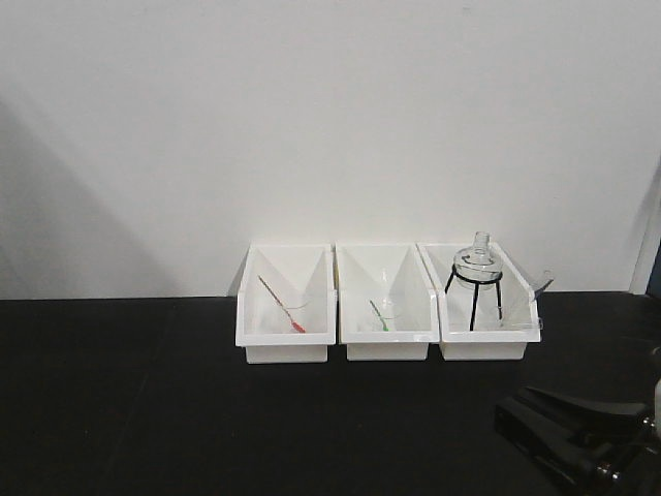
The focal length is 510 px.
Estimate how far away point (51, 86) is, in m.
0.839
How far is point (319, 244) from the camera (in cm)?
96.9
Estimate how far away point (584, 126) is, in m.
0.901
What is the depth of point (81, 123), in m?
0.869
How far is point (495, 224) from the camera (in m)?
0.969
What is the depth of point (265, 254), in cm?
96.6
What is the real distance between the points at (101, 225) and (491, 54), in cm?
75.8
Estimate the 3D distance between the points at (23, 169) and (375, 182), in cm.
62.2
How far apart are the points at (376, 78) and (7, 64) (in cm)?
59.5
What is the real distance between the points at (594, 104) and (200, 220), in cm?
72.7
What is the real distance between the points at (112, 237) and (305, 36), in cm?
51.1
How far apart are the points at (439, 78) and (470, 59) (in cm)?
5.7
